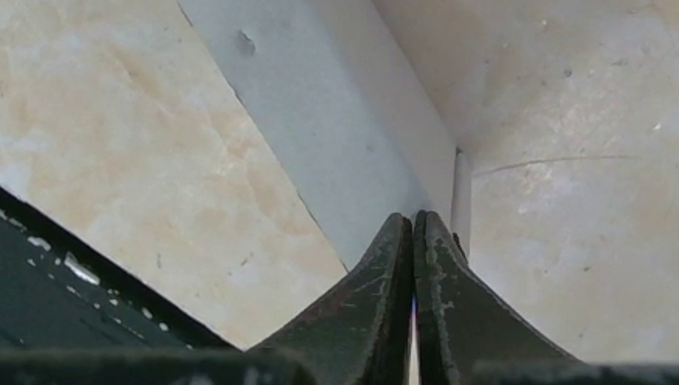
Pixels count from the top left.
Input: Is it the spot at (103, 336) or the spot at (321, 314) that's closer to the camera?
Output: The spot at (321, 314)
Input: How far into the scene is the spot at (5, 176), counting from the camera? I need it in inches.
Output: 10.2 in
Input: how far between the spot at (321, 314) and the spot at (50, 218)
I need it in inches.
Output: 7.8 in
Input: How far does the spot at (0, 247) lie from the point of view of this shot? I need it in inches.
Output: 10.4 in
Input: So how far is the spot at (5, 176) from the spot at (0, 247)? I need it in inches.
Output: 1.1 in
